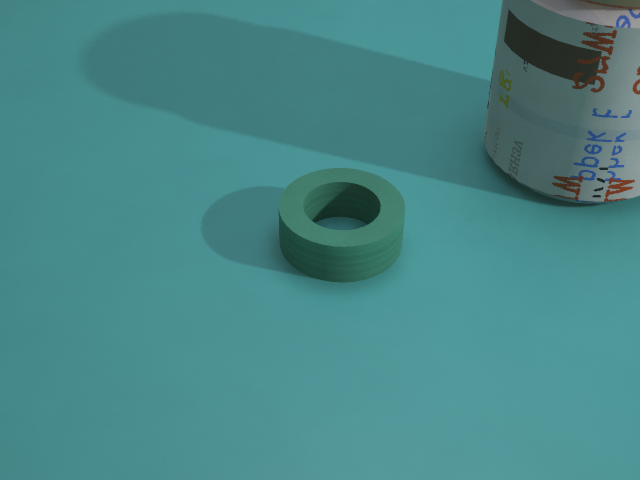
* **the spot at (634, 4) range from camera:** 36.5 cm.
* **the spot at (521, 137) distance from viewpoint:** 42.0 cm.
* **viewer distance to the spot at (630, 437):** 33.2 cm.
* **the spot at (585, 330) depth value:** 37.1 cm.
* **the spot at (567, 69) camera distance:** 38.7 cm.
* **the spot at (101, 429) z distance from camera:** 33.2 cm.
